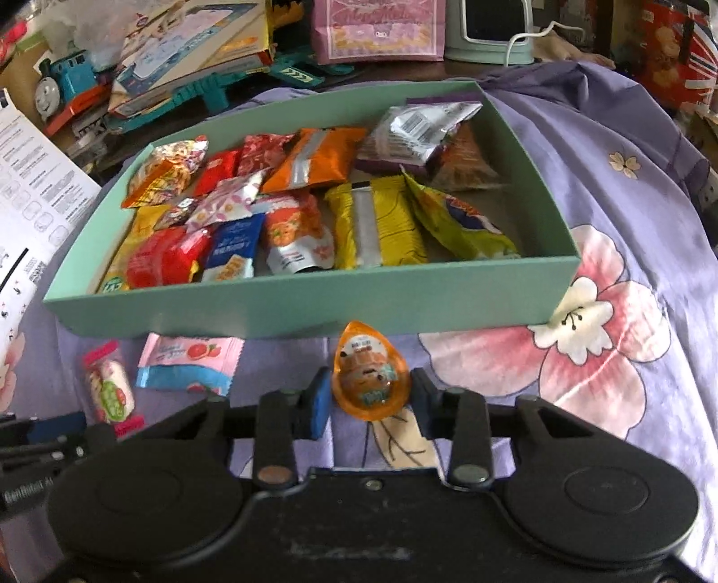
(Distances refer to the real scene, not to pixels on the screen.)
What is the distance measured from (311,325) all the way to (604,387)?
0.167 meters

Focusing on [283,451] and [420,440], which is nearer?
[283,451]

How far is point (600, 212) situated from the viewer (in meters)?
0.219

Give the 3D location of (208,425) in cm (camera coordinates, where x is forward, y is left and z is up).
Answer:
(7.2, 4.1, -3.3)

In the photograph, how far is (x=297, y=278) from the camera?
0.477ft

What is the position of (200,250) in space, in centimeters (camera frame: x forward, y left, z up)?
(22.5, 13.0, 3.3)

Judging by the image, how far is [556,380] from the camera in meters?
0.153

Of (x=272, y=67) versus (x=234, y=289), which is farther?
(x=272, y=67)

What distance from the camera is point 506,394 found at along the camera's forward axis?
154 mm

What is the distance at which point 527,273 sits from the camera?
0.455 feet

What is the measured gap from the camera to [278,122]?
1.003 feet

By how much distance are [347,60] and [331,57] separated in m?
0.026

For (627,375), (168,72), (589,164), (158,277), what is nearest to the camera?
(627,375)

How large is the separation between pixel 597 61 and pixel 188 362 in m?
0.818

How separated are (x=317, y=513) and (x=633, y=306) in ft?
0.719

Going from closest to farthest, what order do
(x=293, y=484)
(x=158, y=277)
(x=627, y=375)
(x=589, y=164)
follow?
(x=293, y=484) < (x=627, y=375) < (x=158, y=277) < (x=589, y=164)

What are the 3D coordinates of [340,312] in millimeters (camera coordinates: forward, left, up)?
(166, 16, -9)

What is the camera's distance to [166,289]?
0.153 meters

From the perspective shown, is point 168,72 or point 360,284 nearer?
point 360,284

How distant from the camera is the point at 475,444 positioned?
0.213 feet

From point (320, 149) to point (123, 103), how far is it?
0.455 metres

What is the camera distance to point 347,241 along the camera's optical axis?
200 millimetres

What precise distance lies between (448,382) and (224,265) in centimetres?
15.9
